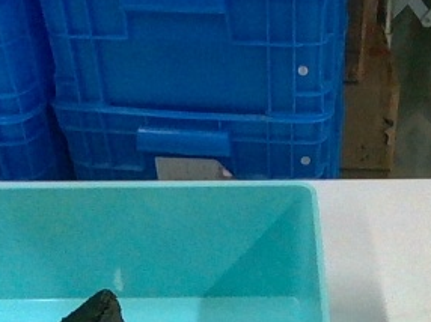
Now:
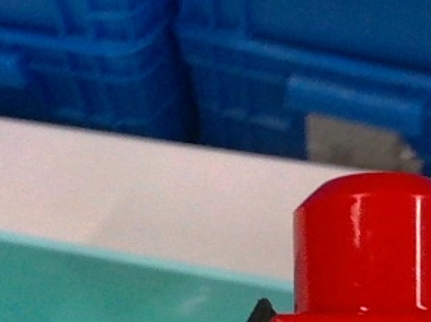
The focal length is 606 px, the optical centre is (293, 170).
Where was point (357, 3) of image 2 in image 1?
[176, 71]
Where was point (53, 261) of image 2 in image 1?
out of view
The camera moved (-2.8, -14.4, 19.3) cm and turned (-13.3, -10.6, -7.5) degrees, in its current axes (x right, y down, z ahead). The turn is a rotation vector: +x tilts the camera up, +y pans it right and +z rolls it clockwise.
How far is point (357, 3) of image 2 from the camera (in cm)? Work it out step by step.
Same point in image 1: (176, 71)
Lens distortion: small
Without the rotation = (176, 71) rotated by (13.3, 10.6, 7.5) degrees = (310, -87)
Parallax in y = -87 - 3 = -90 px
Pixels from centre = -87 - 170 = -257 px
Depth = (focal length · move down - pixels from centre · move ahead) / parallax = (606 · (-14.4) - (-257) · 19.3) / (-90) = (-8726.4 - (-4960.1)) / (-90) = -3766.3 / (-90) = 41.8 cm
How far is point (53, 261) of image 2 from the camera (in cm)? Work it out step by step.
Same point in image 1: out of view, so can't triangulate
Estimated depth ≈ 25.3 cm
